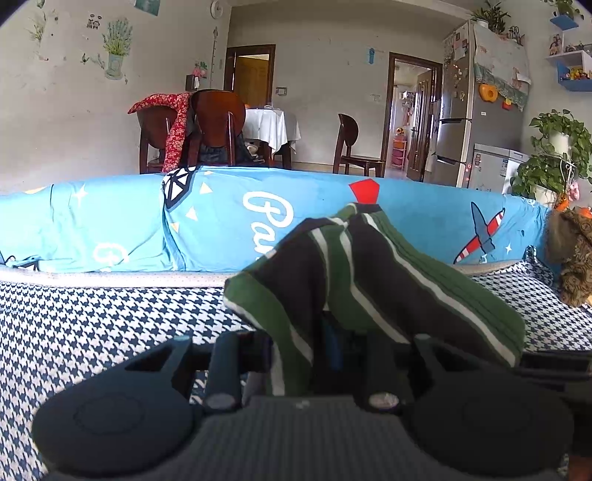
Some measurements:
**Estimate the camera's range to the spot at (186, 60). Use m.**
Approximately 1.91 meters.

**How far are the spot at (222, 54) and the spot at (186, 60) from each other? Use m.**
Approximately 0.90 meters.

**the spot at (222, 54) vs the spot at (288, 68), which is further away**
The spot at (288, 68).

**Distance of the spot at (307, 146) from the lens? Use m.**
Approximately 3.92 meters.

